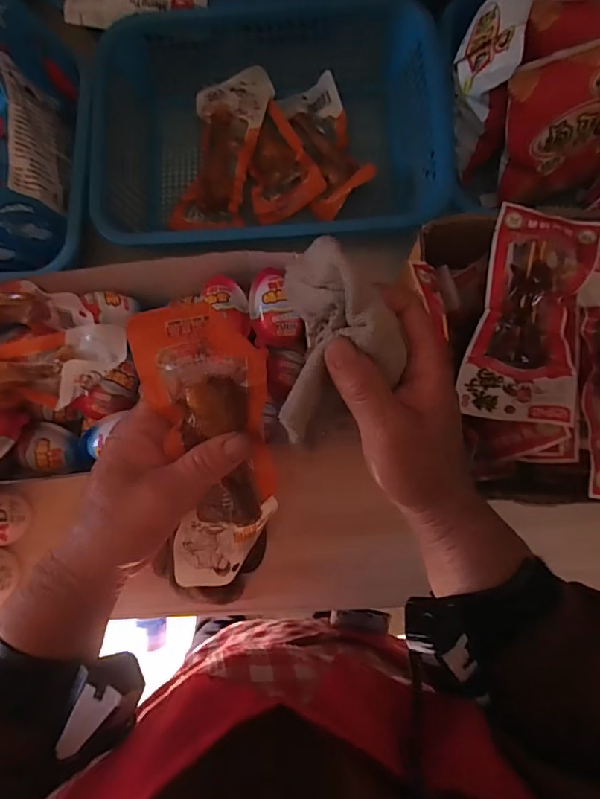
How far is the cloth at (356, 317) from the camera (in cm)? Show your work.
Opposite edges: (304, 251), (304, 442)
True span ≈ 10.2 cm
Span in pixels = 442 − 251 = 191 px
Focal length ≈ 500 px
Depth = focal length × true span / span in pixels = 500 × 10.2 / 191 = 26.7 cm
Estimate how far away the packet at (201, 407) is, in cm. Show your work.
Opposite edges: (179, 302), (233, 582)
True span ≈ 17.9 cm
Span in pixels = √((233 − 179)² + (582 − 302)²) = 285 px
Depth = focal length × true span / span in pixels = 500 × 17.9 / 285 = 31.4 cm
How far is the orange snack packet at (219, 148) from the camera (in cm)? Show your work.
Opposite edges: (244, 69), (204, 228)
True span ≈ 17.7 cm
Span in pixels = √((244 − 204)² + (228 − 69)²) = 164 px
Depth = focal length × true span / span in pixels = 500 × 17.7 / 164 = 54.0 cm
